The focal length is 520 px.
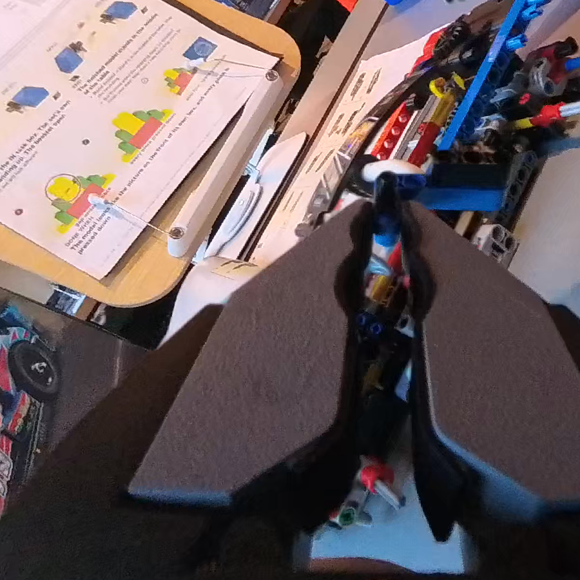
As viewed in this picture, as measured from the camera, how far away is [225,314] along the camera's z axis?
0.097 meters

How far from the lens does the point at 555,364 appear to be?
77mm

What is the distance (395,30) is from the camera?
1.683 feet

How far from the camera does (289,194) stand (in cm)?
51.2

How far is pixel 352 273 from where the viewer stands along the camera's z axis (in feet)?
0.363

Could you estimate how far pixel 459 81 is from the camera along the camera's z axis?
21.3cm

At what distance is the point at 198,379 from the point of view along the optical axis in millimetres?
85

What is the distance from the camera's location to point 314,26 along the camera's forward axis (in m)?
2.156

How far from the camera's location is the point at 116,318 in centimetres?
174.8
